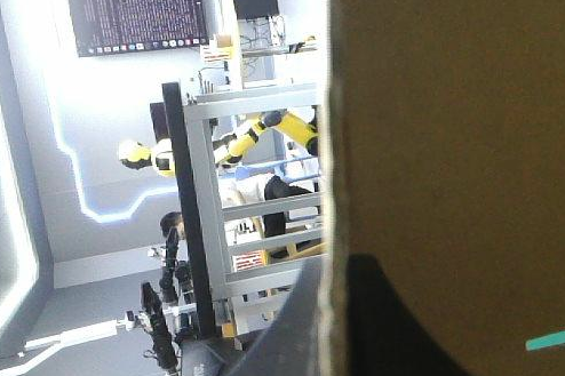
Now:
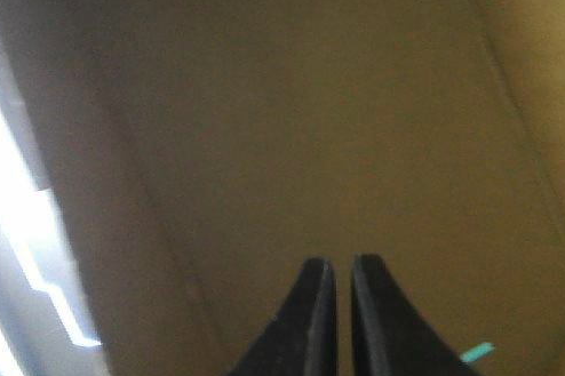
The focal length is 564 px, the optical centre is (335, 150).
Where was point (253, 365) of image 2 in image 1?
on the gripper
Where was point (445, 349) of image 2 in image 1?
on the gripper
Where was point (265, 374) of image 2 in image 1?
on the gripper
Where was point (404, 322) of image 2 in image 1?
on the gripper
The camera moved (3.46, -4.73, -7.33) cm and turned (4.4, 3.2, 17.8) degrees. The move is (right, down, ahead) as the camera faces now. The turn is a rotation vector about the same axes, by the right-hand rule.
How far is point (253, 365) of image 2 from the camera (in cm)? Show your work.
Same point in image 1: it moves with the camera, so can't triangulate
Estimated depth ≈ 7.8 cm
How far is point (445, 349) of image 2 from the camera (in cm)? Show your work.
Same point in image 1: it moves with the camera, so can't triangulate
Estimated depth ≈ 8.1 cm
